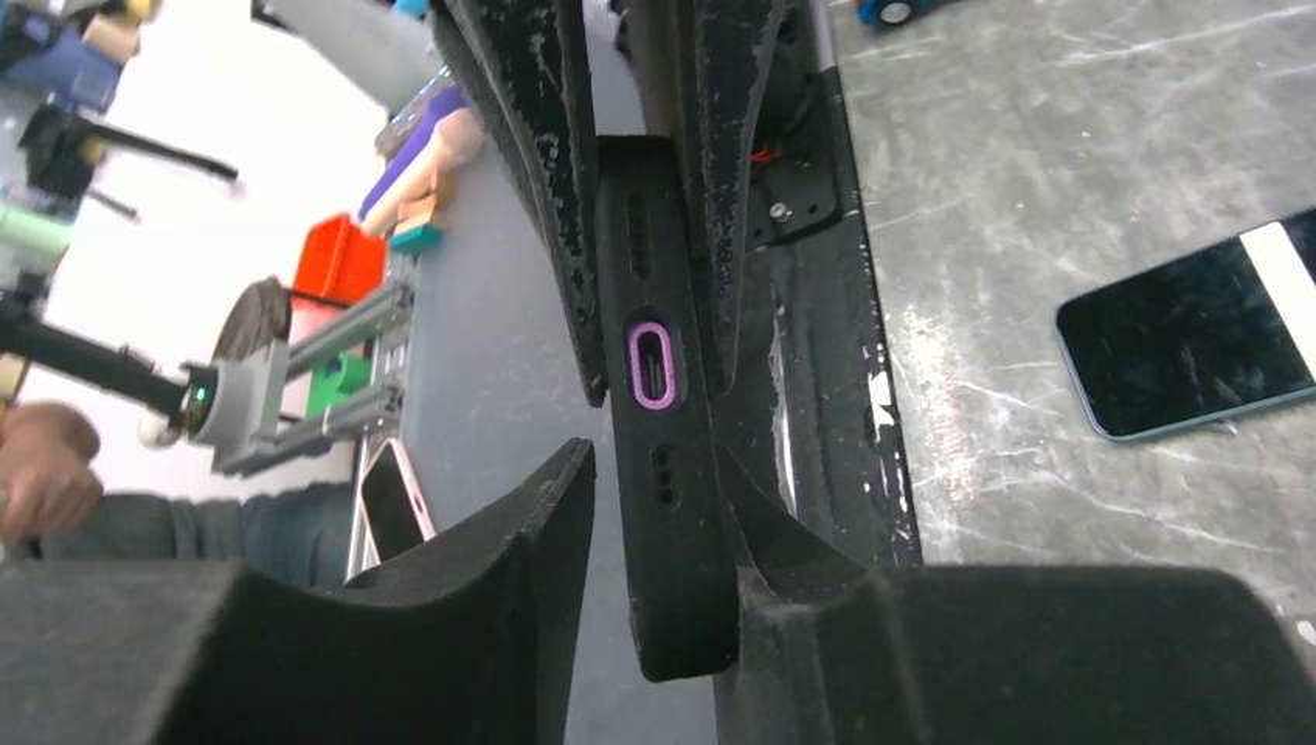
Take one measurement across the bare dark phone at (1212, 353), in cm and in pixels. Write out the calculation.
Real size ≈ 7.2 cm
Endpoints: (1181, 258), (1234, 417)
Apparent size = √((1234 − 1181)² + (417 − 258)²) = 168 px
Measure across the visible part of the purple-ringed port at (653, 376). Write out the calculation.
Real size ≈ 1.2 cm
Endpoints: (646, 319), (658, 410)
Apparent size = √((658 − 646)² + (410 − 319)²) = 92 px
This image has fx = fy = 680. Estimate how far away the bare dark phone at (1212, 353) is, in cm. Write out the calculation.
Distance from the camera = focal length × real size / apparent size = 680 × 7.2 / 168 = 29.1 cm
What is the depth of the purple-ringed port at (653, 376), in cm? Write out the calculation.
Distance from the camera = focal length × real size / apparent size = 680 × 1.2 / 92 = 8.9 cm
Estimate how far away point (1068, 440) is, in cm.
30.5
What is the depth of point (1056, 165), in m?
0.341
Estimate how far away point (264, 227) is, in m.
2.348
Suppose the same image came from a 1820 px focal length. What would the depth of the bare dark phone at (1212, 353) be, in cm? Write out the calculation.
Distance from the camera = focal length × real size / apparent size = 1820 × 7.2 / 168 = 78.0 cm
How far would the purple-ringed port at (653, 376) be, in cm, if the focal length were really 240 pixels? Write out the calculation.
Distance from the camera = focal length × real size / apparent size = 240 × 1.2 / 92 = 3.1 cm
